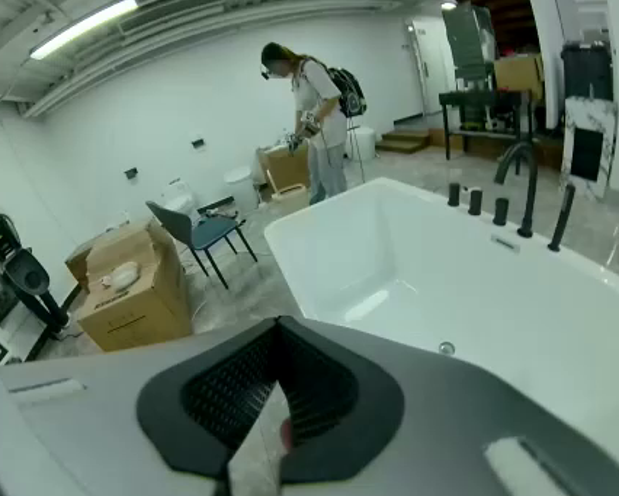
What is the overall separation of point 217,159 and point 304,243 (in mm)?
2545

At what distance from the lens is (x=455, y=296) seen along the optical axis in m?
0.883

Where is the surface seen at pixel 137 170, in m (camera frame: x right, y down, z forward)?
(-2.479, -1.059, 2.451)

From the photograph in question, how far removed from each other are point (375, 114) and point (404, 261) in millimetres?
3548

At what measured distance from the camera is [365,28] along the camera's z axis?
2716 mm

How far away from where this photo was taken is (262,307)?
1405 mm

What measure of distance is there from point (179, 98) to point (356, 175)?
8.992ft

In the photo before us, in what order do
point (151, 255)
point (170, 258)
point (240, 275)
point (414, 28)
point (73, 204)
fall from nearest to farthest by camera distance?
point (151, 255), point (170, 258), point (240, 275), point (73, 204), point (414, 28)

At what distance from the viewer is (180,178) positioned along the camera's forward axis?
9.080ft

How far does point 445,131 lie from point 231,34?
3.227 m

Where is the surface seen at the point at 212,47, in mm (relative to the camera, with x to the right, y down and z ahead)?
(-1278, -2773, 2089)

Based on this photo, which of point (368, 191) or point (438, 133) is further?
point (438, 133)

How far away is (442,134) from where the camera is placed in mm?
2857

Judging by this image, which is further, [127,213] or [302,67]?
[127,213]

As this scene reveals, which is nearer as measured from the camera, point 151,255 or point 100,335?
point 100,335

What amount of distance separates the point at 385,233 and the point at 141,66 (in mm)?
3602

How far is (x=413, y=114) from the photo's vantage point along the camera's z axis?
152.35 inches

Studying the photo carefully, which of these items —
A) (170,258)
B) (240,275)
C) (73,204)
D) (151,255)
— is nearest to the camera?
(151,255)

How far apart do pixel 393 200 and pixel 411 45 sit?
456.1cm

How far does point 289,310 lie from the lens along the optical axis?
1.339m

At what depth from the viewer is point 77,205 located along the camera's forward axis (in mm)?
2239

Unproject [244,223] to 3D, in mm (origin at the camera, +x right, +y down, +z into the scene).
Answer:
(-750, -279, 2457)

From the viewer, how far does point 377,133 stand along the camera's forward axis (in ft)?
12.267
